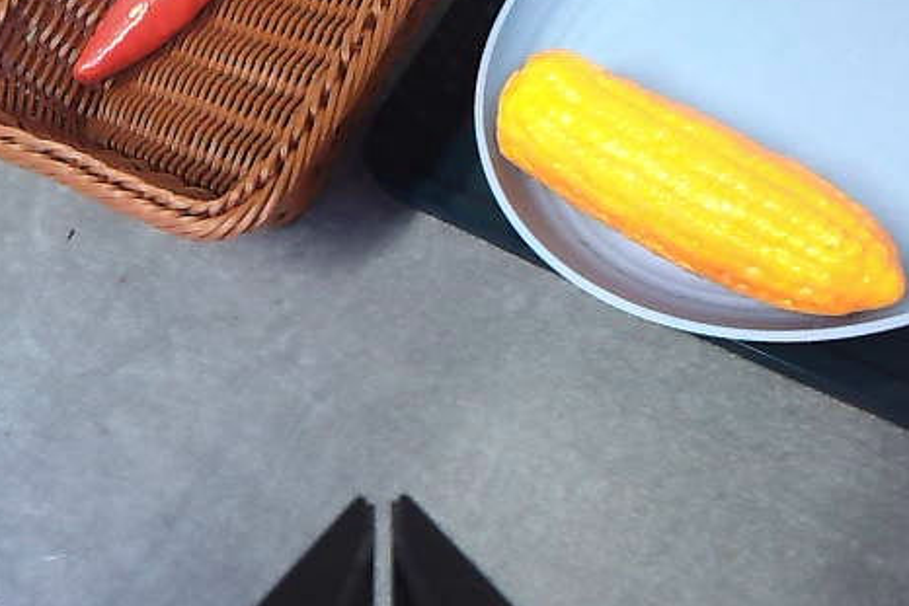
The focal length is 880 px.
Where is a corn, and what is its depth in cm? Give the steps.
Pixel: (707, 197)
Edges: (502, 95), (902, 295)
Span in the image = √((902 − 502)² + (295 − 95)²) = 447 px
True span ≈ 13.1 cm
Distance from the camera = focal length × true span ÷ span in the image = 880 × 13.1 ÷ 447 = 25.8 cm
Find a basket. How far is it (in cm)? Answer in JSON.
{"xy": [209, 139], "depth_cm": 37.5}
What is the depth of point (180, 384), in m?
0.347
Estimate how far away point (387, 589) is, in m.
0.280
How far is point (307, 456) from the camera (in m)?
0.315
